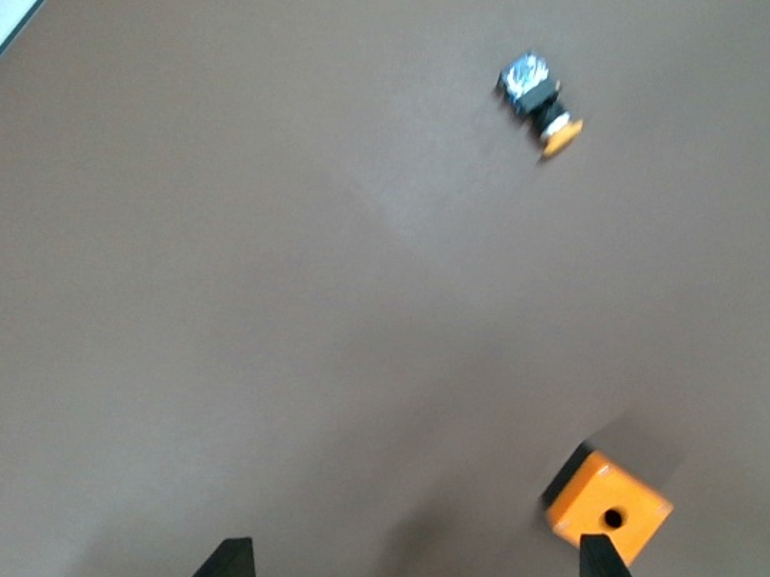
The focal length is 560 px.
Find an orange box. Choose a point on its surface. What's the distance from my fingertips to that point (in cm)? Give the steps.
Where the fingertips would meet: at (416, 546), depth ≈ 16.4 cm
Orange box: at (595, 496), depth ≈ 47.5 cm
Ahead = object depth − fingertip depth = 47.5 − 16.4 = 31.1 cm
Right of the fingertips ≈ 13.3 cm
Down from the fingertips ≈ 7.1 cm
Total distance = √(ahead² + right² + down²) = √(31.1² + 13.3² + 7.1²) = 34.6 cm
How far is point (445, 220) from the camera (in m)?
0.49
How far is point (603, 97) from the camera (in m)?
0.48
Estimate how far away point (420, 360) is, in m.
0.51
